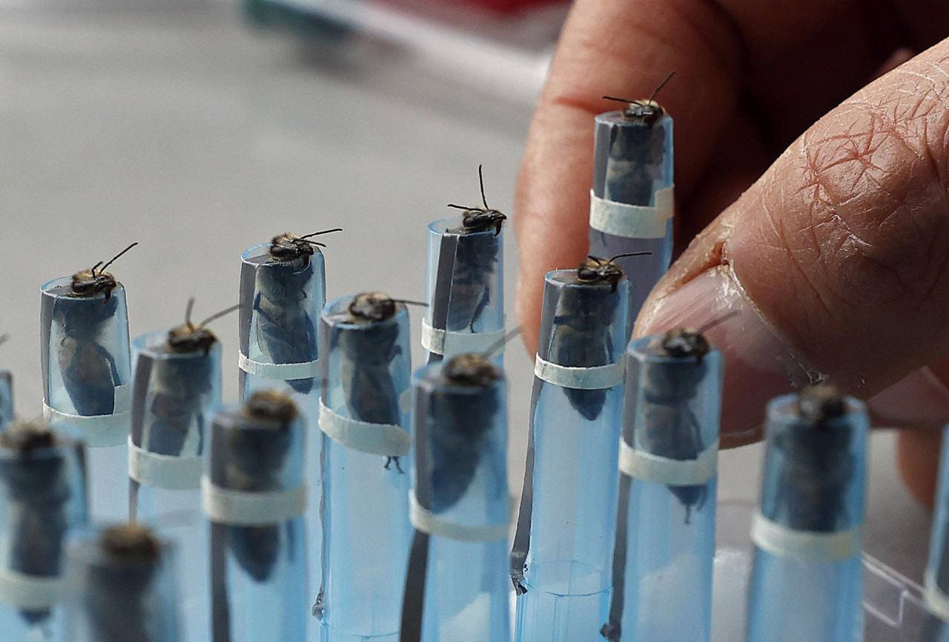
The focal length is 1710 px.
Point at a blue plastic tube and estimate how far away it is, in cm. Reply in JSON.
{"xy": [288, 349], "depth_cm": 15.2}
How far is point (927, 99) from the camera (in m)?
0.158
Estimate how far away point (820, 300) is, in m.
0.165
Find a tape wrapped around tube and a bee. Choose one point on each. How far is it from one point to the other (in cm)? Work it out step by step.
Tape wrapped around tube: pixel (805, 542), depth ≈ 12.7 cm
Bee: pixel (467, 268), depth ≈ 15.5 cm
Offset across the image ≈ 3.3 cm
Depth offset = 15.5 - 12.7 = 2.8 cm
Straight-line distance = √(offset across the image² + depth offset²) = √(3.3² + 2.8²) = 4.3 cm
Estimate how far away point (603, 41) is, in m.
0.218
